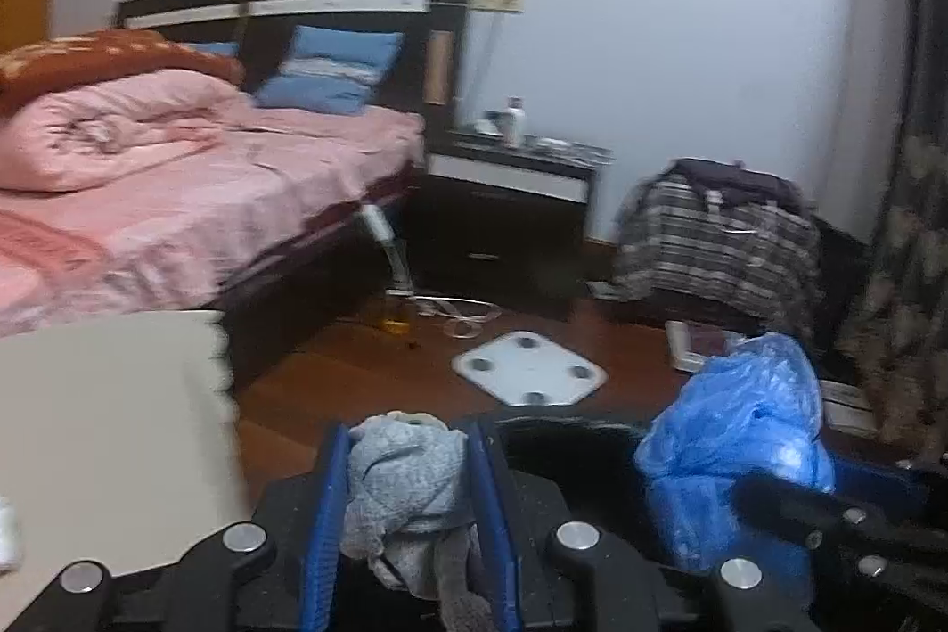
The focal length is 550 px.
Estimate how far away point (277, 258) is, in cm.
123.8
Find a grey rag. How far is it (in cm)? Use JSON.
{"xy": [410, 504], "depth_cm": 11.8}
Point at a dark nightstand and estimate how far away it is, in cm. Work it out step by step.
Pixel: (494, 222)
Edges: (407, 206), (583, 241)
Apparent span = √((583 − 407)² + (241 − 206)²) = 179 px
True span ≈ 52.7 cm
Depth = focal length × true span ÷ apparent span = 550 × 52.7 ÷ 179 = 161.9 cm
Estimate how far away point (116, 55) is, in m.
1.05
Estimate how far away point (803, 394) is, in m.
0.16
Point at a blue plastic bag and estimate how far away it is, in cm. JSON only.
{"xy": [752, 411], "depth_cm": 15.6}
